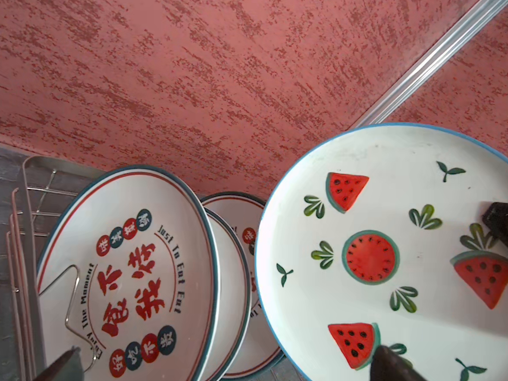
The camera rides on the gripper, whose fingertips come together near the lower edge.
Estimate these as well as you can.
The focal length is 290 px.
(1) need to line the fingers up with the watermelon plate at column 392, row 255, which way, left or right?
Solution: right
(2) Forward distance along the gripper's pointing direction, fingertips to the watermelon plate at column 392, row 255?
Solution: 12.5 cm
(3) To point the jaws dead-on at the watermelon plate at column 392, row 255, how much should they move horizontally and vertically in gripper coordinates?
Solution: right 13.4 cm, down 5.4 cm
